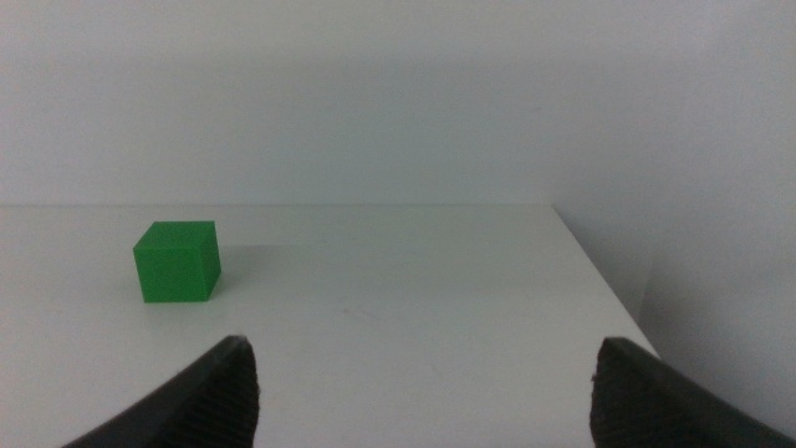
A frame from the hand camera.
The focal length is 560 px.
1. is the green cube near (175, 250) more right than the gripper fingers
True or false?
false
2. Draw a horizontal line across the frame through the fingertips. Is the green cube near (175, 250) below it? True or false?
False.
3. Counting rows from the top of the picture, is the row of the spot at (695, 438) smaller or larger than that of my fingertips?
The row number is larger for the spot at (695, 438).
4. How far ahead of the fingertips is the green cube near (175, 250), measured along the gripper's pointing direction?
Around 310 mm forward.
